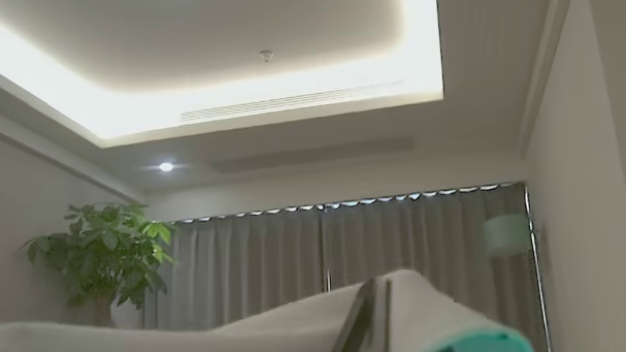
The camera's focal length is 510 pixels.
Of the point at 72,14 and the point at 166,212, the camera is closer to the point at 72,14.
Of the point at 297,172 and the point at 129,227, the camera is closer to the point at 129,227.
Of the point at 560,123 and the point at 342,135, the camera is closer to the point at 560,123.
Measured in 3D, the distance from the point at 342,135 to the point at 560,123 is 152 cm.
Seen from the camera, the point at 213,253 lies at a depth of 406 cm.
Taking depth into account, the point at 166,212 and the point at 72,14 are 190 cm apart.
